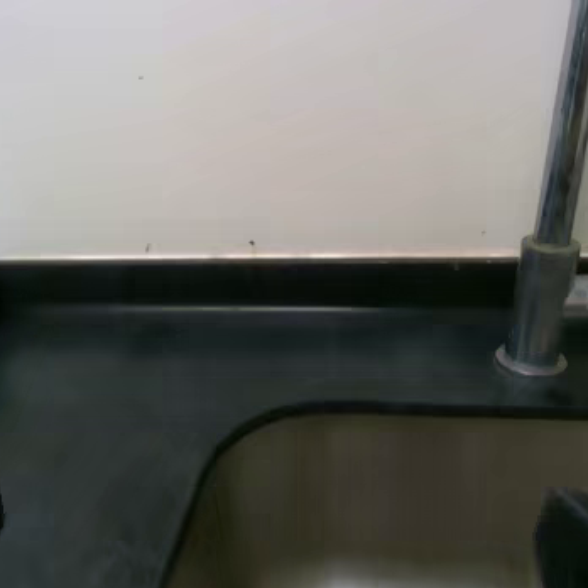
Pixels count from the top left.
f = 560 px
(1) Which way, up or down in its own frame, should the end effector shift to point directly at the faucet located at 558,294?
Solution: down
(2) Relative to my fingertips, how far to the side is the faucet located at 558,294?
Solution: 19.4 centimetres to the right
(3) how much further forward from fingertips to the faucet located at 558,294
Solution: 26.9 centimetres
